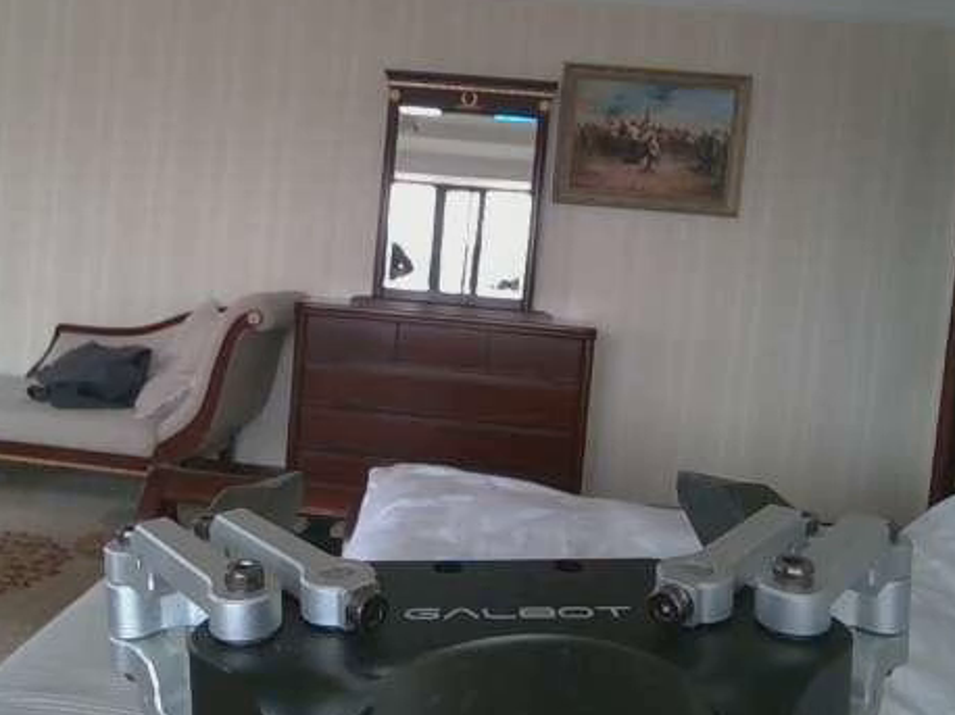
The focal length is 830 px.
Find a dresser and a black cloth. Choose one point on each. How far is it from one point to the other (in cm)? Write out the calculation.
Dresser: at (470, 388), depth ≈ 316.3 cm
Black cloth: at (94, 374), depth ≈ 311.7 cm
Difference across the image ≈ 142.8 cm
Depth difference = 316.3 - 311.7 = 4.6 cm
Total distance = √(difference across the image² + depth difference²) = √(142.8² + 4.6²) = 142.9 cm
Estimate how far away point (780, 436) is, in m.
3.566
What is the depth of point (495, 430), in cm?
316.6
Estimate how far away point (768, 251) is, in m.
3.543
